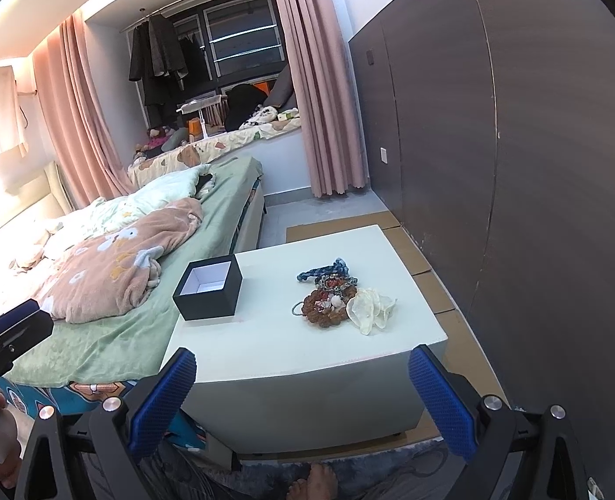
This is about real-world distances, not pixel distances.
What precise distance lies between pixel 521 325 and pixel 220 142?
211.4 cm

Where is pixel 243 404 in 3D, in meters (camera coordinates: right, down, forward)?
(-0.102, 0.247, 0.373)

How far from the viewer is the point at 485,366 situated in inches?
26.68

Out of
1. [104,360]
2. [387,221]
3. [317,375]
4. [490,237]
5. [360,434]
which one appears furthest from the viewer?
[387,221]

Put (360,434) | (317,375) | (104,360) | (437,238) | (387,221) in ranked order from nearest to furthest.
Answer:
(317,375)
(104,360)
(360,434)
(437,238)
(387,221)

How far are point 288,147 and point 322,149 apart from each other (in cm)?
29.5

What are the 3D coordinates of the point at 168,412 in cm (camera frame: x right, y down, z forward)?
(-5.1, 5.8, 7.5)

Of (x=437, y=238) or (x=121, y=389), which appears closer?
(x=121, y=389)

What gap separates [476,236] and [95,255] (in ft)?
4.078

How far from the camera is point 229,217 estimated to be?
1039 millimetres

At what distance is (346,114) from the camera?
1730mm

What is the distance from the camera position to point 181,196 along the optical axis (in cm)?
106.4

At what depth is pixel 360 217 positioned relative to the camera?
1724mm

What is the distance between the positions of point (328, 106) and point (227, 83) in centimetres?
151.8

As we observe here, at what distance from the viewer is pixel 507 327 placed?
597mm

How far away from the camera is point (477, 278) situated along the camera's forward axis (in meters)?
0.769

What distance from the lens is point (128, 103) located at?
2032 mm

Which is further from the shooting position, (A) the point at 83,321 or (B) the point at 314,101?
(B) the point at 314,101

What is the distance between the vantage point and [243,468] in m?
0.540

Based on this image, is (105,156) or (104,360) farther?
(105,156)

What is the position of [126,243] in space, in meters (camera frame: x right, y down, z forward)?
(-0.551, -0.029, 0.692)

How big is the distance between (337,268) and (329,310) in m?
0.099

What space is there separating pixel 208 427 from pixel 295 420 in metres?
0.187
